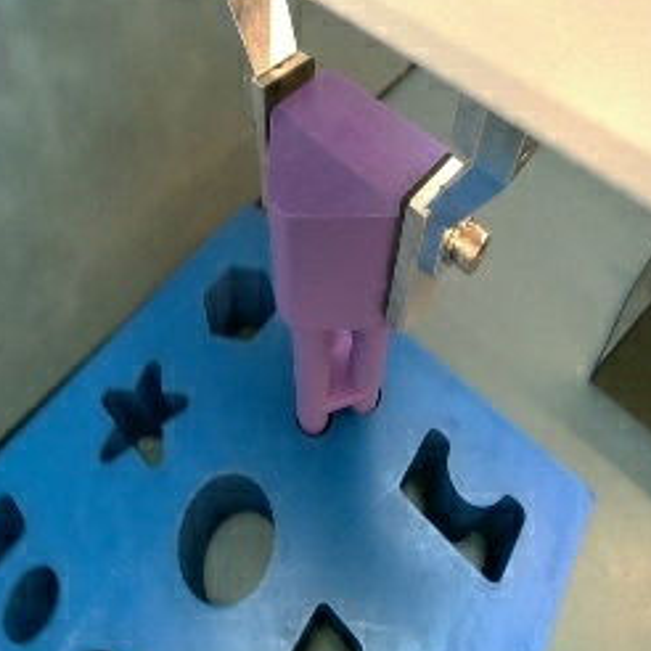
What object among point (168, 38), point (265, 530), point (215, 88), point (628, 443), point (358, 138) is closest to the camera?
point (358, 138)

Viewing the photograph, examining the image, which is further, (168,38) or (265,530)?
(168,38)

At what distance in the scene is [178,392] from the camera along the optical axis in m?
0.21

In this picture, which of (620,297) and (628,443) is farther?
(620,297)

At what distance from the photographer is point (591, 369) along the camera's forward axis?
0.909 feet

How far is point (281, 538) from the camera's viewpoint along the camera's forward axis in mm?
171

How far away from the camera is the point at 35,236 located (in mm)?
256

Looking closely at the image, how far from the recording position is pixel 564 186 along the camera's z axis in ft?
1.16

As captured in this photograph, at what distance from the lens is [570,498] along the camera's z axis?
19.0 cm

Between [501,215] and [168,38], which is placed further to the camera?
[501,215]

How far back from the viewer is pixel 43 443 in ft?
0.65

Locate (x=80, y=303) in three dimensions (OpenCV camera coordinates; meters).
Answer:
(-0.165, -0.011, 0.273)

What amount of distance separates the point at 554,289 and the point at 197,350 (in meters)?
0.25

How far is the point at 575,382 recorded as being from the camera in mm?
273

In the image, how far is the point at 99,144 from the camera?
0.27 metres

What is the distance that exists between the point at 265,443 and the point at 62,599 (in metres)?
0.10

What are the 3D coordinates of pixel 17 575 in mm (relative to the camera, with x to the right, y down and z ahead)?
(-133, 81, 173)

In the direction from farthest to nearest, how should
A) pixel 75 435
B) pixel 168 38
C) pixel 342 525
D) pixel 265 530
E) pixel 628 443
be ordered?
pixel 168 38
pixel 628 443
pixel 265 530
pixel 75 435
pixel 342 525

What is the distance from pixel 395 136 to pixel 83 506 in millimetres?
180

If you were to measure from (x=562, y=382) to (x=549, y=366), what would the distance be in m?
0.01

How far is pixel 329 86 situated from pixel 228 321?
15.6 centimetres

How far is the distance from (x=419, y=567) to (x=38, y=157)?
0.28 metres

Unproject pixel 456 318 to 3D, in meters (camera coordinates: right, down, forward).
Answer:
(0.092, -0.003, 0.294)
